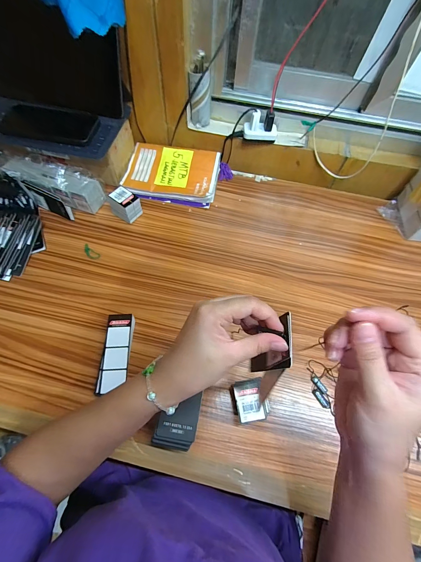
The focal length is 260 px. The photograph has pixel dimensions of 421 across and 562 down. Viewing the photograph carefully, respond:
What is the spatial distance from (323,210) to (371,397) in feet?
1.64

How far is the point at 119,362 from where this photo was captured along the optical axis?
1.285ft

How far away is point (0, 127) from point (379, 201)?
80.6 centimetres

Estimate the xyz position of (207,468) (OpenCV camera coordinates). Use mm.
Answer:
(-4, 261, 363)

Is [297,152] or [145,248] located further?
[297,152]

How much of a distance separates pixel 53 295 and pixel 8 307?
72mm

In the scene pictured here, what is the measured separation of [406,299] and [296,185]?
0.33 m

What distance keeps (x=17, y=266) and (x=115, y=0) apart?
437mm

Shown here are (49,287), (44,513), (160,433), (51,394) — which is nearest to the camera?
(44,513)

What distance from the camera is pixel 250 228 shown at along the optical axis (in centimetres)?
55.6

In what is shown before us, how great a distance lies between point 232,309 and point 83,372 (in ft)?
1.03

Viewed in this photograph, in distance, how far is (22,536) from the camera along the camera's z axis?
0.22 meters

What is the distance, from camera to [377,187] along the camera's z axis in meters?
0.62

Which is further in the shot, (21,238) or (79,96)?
(79,96)

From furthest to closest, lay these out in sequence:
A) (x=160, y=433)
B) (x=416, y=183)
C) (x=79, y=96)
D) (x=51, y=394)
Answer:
(x=79, y=96), (x=416, y=183), (x=51, y=394), (x=160, y=433)

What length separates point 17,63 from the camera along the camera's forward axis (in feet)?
1.71

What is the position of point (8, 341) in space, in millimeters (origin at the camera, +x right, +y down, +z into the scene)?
(-330, 98, 424)

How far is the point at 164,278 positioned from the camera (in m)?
0.50

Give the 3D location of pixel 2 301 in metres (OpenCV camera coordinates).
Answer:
(-0.361, 0.036, 0.451)

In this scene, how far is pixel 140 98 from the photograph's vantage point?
553mm

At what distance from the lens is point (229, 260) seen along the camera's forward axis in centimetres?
51.9

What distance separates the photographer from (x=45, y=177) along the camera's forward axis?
509 mm
